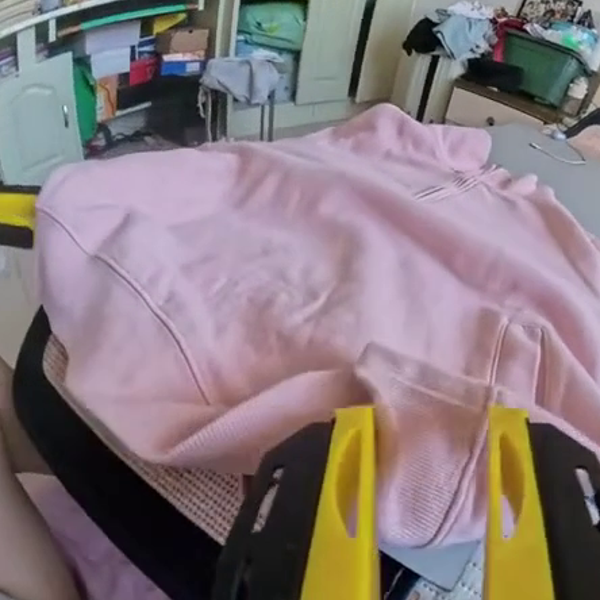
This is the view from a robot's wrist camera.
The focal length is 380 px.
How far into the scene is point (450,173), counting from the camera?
57.5 centimetres
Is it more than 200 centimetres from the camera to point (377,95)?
yep
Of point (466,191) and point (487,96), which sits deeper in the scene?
point (487,96)
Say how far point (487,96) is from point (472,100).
8.4 centimetres
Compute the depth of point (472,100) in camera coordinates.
173.4 centimetres
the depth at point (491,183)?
57.5 centimetres
